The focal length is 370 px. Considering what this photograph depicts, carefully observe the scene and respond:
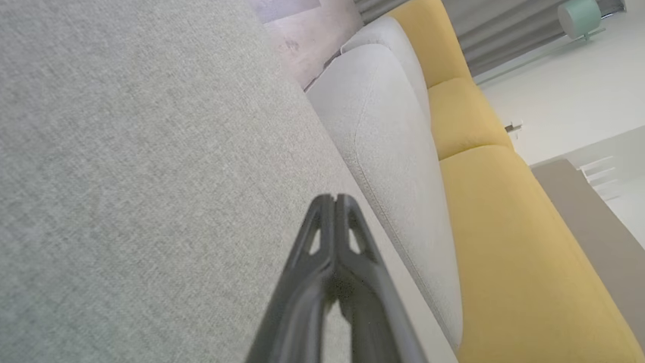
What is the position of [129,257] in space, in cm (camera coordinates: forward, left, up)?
(14.3, 7.4, -2.9)

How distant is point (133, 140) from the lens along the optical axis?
0.163 metres

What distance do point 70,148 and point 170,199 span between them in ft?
0.147

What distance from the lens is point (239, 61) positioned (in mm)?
275

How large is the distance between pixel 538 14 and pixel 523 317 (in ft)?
10.686

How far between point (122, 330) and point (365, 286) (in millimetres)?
104

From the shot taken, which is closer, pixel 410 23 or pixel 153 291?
pixel 153 291

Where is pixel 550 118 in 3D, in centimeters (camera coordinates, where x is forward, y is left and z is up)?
(215.3, -135.9, 37.8)

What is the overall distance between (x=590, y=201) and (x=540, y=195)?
420mm

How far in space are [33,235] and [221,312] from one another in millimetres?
82

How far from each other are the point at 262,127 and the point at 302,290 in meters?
0.205

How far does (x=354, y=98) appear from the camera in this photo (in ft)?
2.683

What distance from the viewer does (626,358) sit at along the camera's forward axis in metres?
0.699

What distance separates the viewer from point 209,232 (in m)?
0.183

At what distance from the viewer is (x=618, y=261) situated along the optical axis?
119.0 cm

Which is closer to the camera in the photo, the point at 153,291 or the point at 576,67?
the point at 153,291

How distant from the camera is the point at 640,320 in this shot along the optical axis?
100.1 centimetres

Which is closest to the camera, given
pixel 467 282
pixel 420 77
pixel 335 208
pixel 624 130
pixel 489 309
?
pixel 335 208

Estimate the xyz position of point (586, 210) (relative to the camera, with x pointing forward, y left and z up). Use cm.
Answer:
(144.3, -106.0, -11.7)

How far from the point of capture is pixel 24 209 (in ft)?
0.389

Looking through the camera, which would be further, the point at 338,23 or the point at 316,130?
the point at 338,23

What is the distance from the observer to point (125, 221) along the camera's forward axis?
14.7 centimetres

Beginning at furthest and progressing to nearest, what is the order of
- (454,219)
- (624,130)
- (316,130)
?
(624,130) → (454,219) → (316,130)
